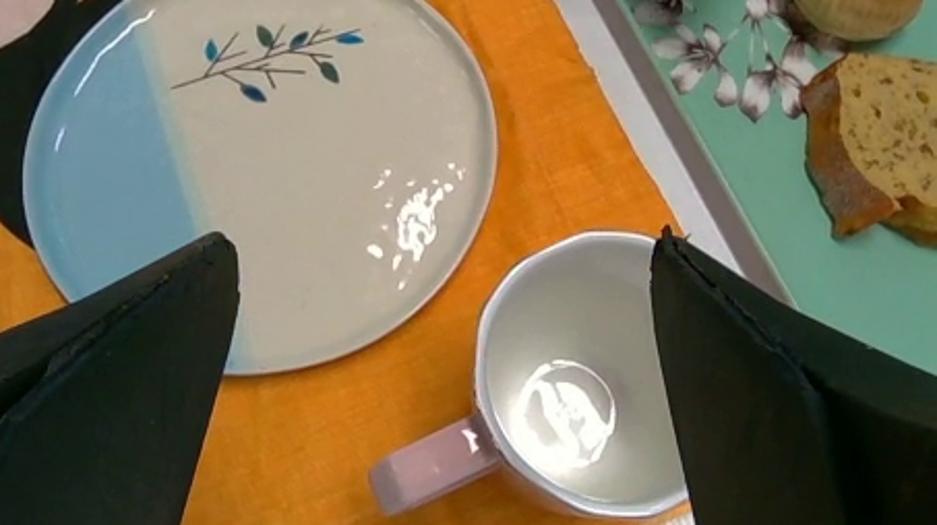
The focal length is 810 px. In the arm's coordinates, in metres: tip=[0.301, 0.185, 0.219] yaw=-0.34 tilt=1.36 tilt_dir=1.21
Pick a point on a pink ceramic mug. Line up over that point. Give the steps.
Pink ceramic mug: at (569, 412)
Spot straight below the gripper: (427, 426)
Error right in the picture ≈ 0.056 m
Error up in the picture ≈ 0.005 m
Picture right, in the arm's axes = (cos(yaw), sin(yaw)) = (cos(-0.34), sin(-0.34)) = (0.943, -0.333)
Picture up, in the arm's axes = (-sin(yaw), cos(yaw)) = (0.333, 0.943)
Move = error right * picture right + error up * picture up = 0.056 * (0.943, -0.333) + 0.005 * (0.333, 0.943) = (0.054, -0.014) m
Target = tip + move = (0.301, 0.185) + (0.054, -0.014) = (0.355, 0.171) m
Length of the move = sqrt(0.054^2 + (-0.014)^2) = 0.056 m
Lined up already (within 0.02 m)? 0.056 >= 0.02, so no
